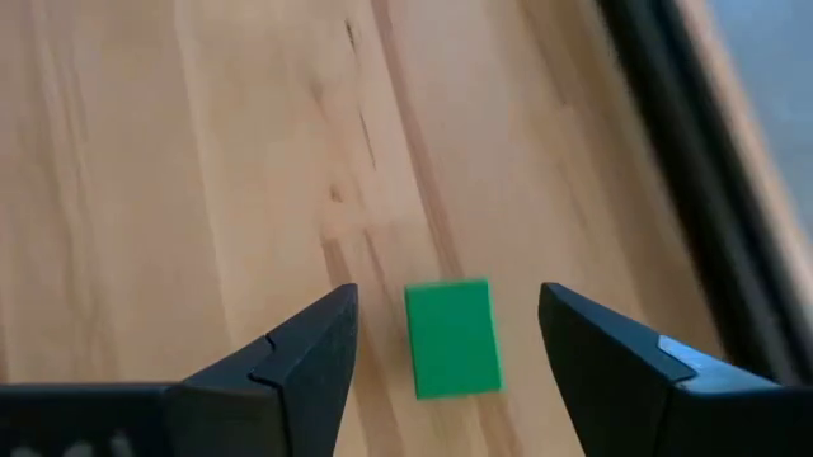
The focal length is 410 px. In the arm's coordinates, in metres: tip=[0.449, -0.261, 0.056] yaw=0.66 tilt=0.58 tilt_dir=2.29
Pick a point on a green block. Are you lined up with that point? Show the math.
Green block: pixel (450, 315)
Spot straight below the gripper: (447, 304)
Error right in the picture: about 0.001 m
Error up in the picture: about -0.003 m
Picture right, in the arm's axes = (cos(yaw), sin(yaw)) = (cos(0.66), sin(0.66)) = (0.790, 0.613)
Picture up, in the arm's axes = (-sin(yaw), cos(yaw)) = (-0.613, 0.790)
Move = error right * picture right + error up * picture up = 0.001 * (0.790, 0.613) + (-0.003) * (-0.613, 0.790) = (0.003, -0.002) m
Target = tip + move = (0.449, -0.261) + (0.003, -0.002) = (0.452, -0.263) m
Length of the move = sqrt(0.003^2 + (-0.002)^2) = 0.004 m
Lined up (within 0.02 m)? 0.004 < 0.02, so yes
